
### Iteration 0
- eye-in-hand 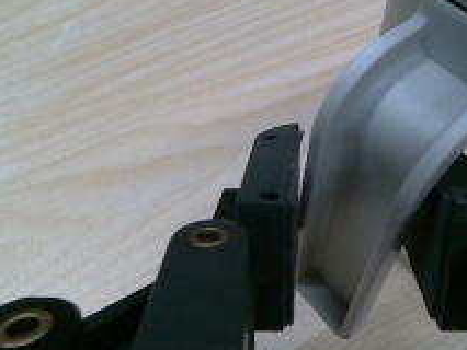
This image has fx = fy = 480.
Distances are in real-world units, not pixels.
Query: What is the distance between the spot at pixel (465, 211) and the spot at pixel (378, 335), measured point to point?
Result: The actual distance between the spot at pixel (465, 211) and the spot at pixel (378, 335) is close to 7.7 centimeters.
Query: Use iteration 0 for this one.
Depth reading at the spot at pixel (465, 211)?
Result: Measured from the camera, the spot at pixel (465, 211) is 7.2 centimeters away.

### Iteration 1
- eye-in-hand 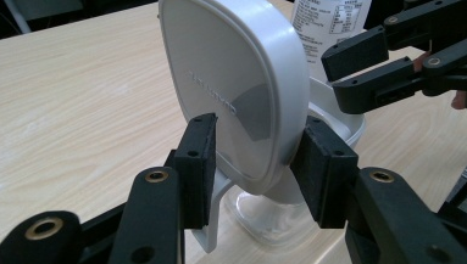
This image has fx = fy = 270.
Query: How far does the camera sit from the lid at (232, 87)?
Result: The depth of the lid at (232, 87) is 9.3 centimeters.

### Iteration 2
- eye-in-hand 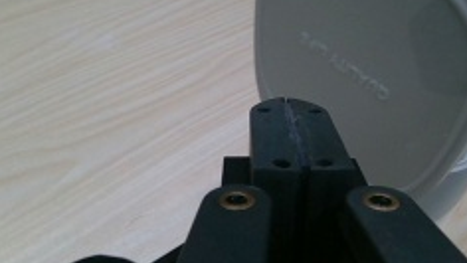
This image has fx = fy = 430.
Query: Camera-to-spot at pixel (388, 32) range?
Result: The depth at the spot at pixel (388, 32) is 11.8 centimeters.
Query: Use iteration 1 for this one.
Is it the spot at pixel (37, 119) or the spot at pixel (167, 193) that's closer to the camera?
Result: Of the two, the spot at pixel (37, 119) and the spot at pixel (167, 193), the one nearest the camera is the spot at pixel (167, 193).
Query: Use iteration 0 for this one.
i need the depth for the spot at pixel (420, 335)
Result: The distance from the camera to the spot at pixel (420, 335) is 13.5 centimeters.
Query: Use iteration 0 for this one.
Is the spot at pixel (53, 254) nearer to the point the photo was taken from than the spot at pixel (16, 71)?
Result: yep
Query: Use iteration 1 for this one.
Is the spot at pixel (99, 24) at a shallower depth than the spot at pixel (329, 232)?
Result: nope
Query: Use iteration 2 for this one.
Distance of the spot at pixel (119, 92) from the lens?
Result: From the look of it, the spot at pixel (119, 92) is 31.6 centimeters from the camera.
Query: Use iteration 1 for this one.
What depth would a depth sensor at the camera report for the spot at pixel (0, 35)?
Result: Measured from the camera, the spot at pixel (0, 35) is 151.7 centimeters away.
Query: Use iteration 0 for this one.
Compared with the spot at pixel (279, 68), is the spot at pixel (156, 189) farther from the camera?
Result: nope
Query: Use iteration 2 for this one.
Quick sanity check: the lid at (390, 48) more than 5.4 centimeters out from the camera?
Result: yep
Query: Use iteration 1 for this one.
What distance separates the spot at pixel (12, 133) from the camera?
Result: The distance from the camera to the spot at pixel (12, 133) is 28.8 centimeters.
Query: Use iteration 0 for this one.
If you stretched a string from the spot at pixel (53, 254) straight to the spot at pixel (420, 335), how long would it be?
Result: Measured point to point, the spot at pixel (53, 254) and the spot at pixel (420, 335) are 11.7 centimeters apart.
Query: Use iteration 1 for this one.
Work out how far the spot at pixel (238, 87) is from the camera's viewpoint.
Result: The distance between the lens and the spot at pixel (238, 87) is 9.0 centimeters.
